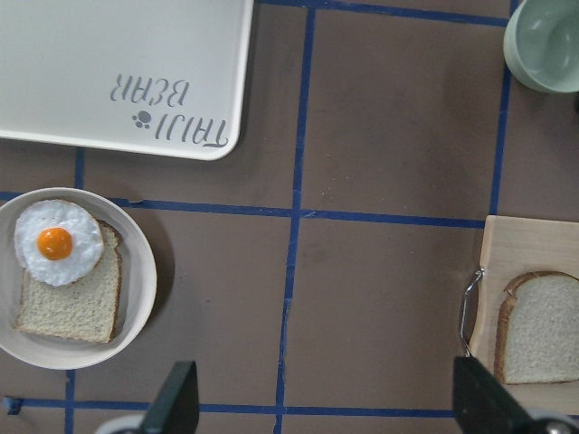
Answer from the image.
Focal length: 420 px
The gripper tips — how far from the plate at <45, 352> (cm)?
About 42.0 cm.

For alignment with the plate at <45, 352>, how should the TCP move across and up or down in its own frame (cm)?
Left by 28.2 cm and down by 12.3 cm.

